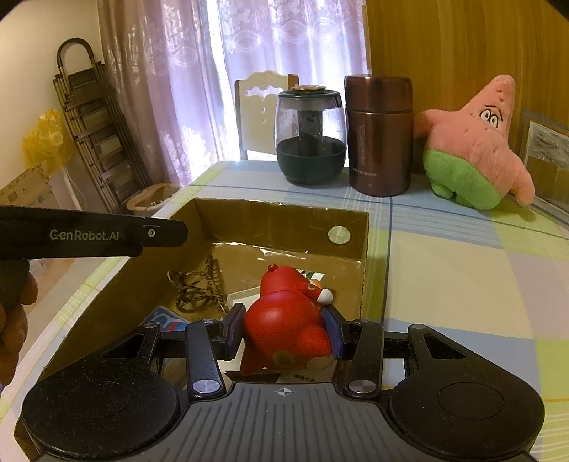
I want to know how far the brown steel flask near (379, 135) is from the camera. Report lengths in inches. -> 14.1 in, roughly.
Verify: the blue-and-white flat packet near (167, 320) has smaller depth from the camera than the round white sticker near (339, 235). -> Yes.
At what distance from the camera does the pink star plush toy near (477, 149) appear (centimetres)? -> Depth: 28.6 cm.
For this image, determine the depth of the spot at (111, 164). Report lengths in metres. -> 1.653 m from the camera.
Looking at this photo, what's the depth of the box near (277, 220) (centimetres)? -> The depth is 30.2 cm.
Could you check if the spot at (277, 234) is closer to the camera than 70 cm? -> Yes.
